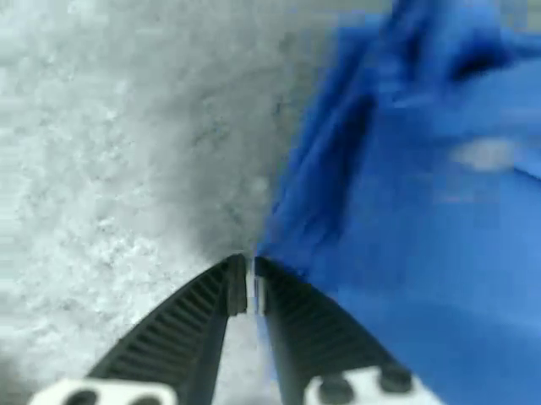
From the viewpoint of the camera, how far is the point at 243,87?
0.346ft

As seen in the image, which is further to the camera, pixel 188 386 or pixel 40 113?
pixel 40 113

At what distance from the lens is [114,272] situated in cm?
12.4

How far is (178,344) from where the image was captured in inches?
3.48

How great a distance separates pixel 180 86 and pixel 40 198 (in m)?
0.06

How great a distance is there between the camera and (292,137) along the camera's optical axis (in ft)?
0.36

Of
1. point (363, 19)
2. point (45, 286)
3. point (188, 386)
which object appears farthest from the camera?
point (45, 286)

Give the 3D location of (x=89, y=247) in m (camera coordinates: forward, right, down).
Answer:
(0.121, -0.057, 0.014)

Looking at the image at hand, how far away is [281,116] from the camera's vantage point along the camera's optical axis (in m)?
0.11

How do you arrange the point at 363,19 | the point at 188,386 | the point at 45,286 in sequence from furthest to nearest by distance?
1. the point at 45,286
2. the point at 363,19
3. the point at 188,386

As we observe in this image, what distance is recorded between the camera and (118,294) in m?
0.13

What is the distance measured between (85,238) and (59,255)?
11 millimetres

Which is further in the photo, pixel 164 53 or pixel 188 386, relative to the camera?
pixel 164 53

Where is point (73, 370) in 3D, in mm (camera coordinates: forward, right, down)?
(135, -69, 59)

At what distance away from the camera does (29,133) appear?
4.33 inches

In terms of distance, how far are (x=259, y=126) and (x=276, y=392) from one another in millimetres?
95

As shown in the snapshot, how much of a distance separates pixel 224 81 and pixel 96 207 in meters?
0.06

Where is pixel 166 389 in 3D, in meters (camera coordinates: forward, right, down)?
(0.076, -0.020, 0.037)

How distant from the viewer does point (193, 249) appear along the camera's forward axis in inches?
4.76

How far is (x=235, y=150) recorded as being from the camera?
111 millimetres

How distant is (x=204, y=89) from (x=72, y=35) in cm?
3.7
